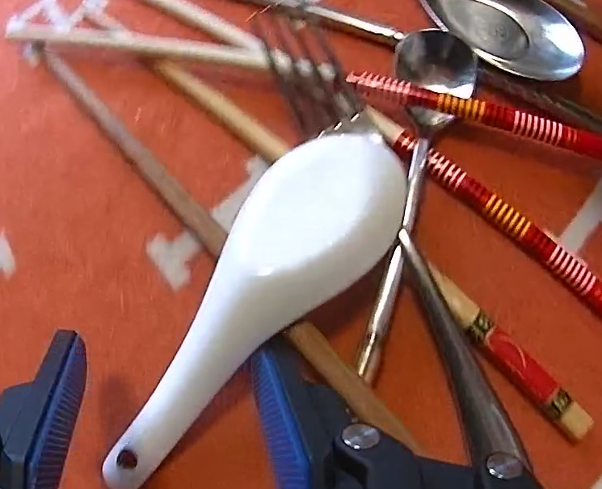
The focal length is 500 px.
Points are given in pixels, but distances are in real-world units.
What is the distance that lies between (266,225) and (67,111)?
102mm

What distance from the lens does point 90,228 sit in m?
0.150

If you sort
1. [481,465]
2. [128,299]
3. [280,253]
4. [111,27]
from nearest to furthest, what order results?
[481,465] → [280,253] → [128,299] → [111,27]

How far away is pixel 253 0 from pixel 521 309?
139mm

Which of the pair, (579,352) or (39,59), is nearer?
(579,352)

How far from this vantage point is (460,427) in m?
0.118

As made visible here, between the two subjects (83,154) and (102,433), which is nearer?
(102,433)

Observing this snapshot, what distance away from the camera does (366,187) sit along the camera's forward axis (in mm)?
123

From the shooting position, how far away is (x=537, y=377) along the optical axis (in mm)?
115

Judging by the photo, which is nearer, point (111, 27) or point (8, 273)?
point (8, 273)

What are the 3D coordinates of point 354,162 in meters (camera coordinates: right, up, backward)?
(0.014, 0.021, -0.126)

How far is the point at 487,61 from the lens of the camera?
142mm

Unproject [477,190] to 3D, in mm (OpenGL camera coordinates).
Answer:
(50, 14, -132)

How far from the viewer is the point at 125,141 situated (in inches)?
6.18

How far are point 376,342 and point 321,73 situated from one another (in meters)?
0.083

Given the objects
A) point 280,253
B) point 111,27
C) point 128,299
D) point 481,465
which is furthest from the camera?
point 111,27

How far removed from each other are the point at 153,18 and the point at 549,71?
14.7cm

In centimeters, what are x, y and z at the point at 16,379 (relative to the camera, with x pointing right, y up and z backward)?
(-8.8, -4.5, -13.6)

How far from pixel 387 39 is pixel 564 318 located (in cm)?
10.2

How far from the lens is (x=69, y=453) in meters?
0.127

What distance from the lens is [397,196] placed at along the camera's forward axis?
12.6cm

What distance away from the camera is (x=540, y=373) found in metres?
0.115

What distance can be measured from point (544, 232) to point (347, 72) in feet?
0.257
